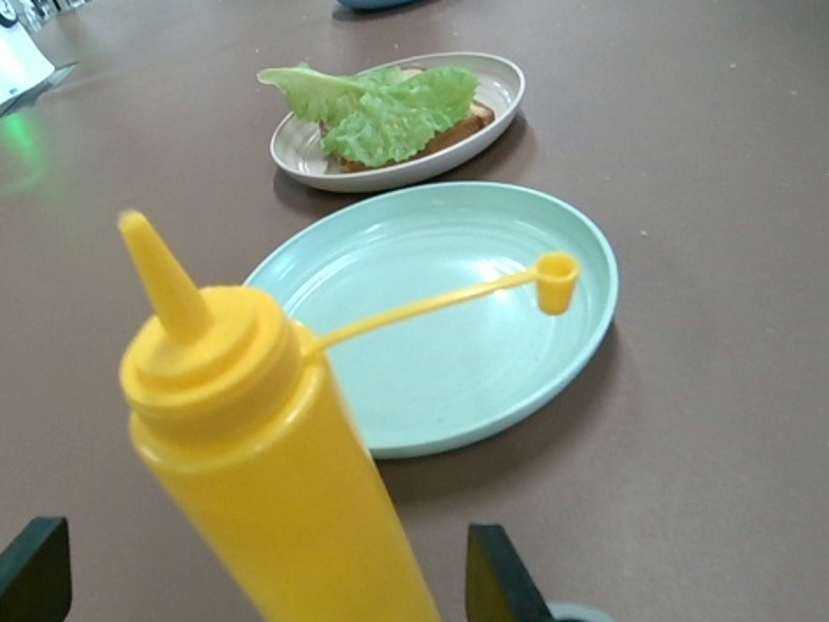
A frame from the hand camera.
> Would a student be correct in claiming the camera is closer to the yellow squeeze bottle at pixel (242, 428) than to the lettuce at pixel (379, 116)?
Yes
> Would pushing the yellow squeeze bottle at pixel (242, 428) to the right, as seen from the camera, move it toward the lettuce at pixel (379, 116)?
Yes
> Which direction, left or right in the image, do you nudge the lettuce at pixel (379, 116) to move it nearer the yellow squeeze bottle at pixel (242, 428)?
Left
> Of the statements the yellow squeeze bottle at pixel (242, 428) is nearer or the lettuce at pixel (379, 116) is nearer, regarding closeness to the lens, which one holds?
The yellow squeeze bottle is nearer
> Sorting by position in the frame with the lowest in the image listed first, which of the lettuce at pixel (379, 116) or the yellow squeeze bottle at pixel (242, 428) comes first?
The yellow squeeze bottle
